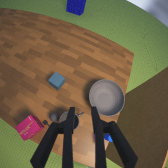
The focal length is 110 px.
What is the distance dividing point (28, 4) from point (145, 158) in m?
3.27

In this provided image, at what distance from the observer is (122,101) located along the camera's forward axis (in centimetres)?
50.6

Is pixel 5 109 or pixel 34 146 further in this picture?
pixel 34 146

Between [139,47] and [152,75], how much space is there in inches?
24.01

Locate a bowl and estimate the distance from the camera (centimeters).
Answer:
[106, 97], 53.9 centimeters

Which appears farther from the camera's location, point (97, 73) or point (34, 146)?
point (34, 146)

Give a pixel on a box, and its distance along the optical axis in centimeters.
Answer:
(29,127), 33.4 centimeters

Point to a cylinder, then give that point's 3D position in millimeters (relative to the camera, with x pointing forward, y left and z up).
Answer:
(108,138), at (416, -106, -238)

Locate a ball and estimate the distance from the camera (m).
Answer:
(53,117), 0.419 m

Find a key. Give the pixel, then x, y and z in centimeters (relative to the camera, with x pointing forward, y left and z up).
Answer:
(45, 122), at (43.8, 17.6, -17.8)

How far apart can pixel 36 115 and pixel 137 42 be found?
85.48 inches

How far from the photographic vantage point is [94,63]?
2.010 feet

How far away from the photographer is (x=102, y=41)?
0.70m

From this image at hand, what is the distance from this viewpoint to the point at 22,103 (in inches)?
17.83

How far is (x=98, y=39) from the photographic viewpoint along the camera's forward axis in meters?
0.70

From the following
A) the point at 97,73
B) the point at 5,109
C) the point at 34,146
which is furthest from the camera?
the point at 34,146

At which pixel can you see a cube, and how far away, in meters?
(56, 81), 0.469 meters

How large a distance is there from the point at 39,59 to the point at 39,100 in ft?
0.79

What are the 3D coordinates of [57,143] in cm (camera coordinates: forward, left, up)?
(41.6, 11.8, -26.9)

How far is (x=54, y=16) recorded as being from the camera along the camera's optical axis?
171.8cm

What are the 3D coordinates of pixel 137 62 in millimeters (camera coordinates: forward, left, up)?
(1608, -900, 367)

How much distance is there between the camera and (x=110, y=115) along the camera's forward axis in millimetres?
460

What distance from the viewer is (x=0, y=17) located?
0.67m
